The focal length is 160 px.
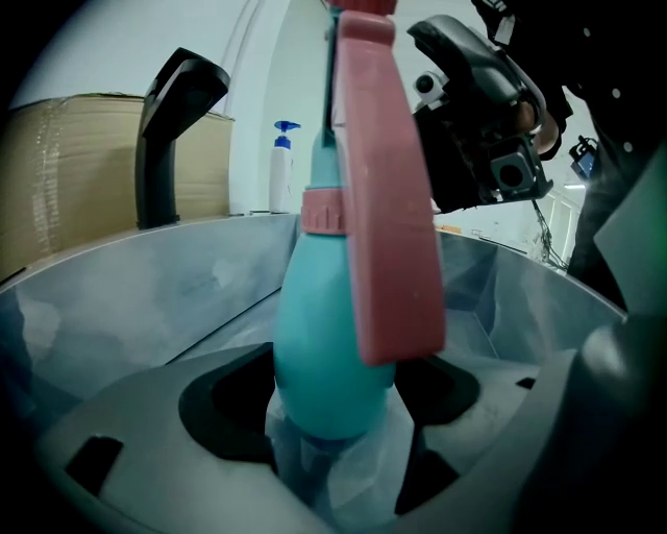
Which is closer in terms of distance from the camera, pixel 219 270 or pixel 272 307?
pixel 219 270

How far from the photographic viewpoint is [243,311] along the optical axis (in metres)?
0.216

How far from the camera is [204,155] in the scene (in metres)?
0.209

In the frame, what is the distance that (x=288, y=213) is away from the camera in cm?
29.9

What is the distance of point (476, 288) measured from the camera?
218mm

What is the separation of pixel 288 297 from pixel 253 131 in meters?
0.442

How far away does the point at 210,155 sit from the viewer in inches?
8.56

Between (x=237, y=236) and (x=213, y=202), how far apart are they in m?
0.161

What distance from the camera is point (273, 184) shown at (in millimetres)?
256

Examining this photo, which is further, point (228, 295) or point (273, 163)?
point (273, 163)

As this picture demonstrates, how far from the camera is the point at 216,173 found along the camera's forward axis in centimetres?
24.3

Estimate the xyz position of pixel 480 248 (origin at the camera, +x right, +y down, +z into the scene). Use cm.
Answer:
(23.7, -2.6, 20.1)

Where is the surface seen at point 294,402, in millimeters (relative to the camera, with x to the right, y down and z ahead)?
(-20, 70, 64)

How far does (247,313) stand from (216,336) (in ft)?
0.193

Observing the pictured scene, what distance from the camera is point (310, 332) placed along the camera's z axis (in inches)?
2.16

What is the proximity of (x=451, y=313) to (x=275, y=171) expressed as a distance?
40.4 centimetres

